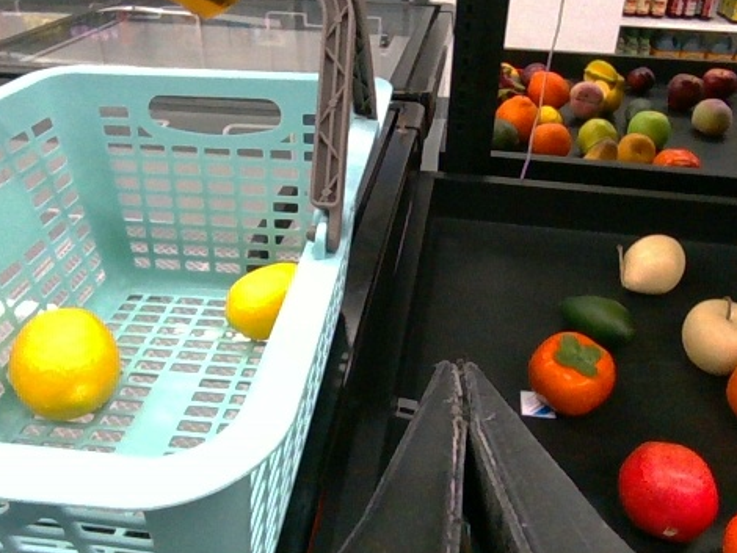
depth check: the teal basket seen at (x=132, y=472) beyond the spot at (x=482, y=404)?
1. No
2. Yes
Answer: 2.
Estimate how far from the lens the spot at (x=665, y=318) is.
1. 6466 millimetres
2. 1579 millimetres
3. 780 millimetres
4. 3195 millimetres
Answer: 3.
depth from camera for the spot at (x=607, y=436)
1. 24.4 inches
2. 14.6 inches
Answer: 1.
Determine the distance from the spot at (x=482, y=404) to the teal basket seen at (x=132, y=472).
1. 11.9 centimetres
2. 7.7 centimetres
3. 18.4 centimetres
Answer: 1.
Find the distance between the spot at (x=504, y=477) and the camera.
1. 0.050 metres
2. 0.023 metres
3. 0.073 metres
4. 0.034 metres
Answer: 3.
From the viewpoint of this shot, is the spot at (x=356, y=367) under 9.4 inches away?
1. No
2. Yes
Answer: 1.
